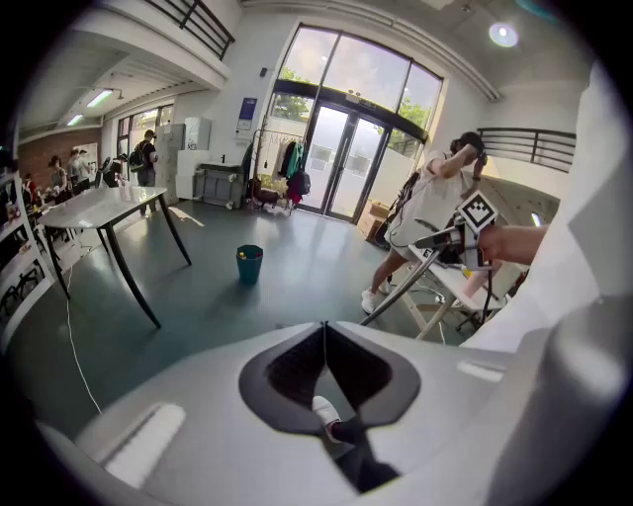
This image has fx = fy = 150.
How far is the point at (317, 259) from me, looking through this camera, in feet?
6.0 feet.

Measure the point at (406, 203) to the point at (371, 222), straight line. [feet]
5.8 feet.

distance camera the point at (371, 222)
[feet]
9.0 feet.

